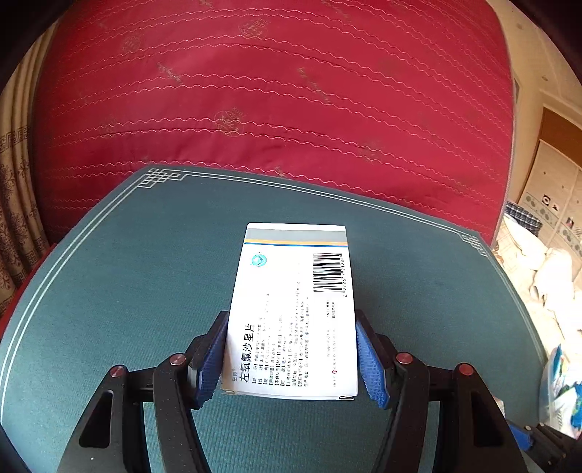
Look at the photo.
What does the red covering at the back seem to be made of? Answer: Quilted fabric
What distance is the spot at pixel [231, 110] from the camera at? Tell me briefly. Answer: I'd estimate 38.5 cm.
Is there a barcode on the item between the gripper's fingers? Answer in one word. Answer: Yes
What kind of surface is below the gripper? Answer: A dark teal surface with pale border lines
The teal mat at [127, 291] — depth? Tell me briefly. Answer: It's about 16.1 cm away.
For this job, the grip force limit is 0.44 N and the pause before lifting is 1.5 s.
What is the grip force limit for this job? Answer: The grip force limit is 0.44 N.
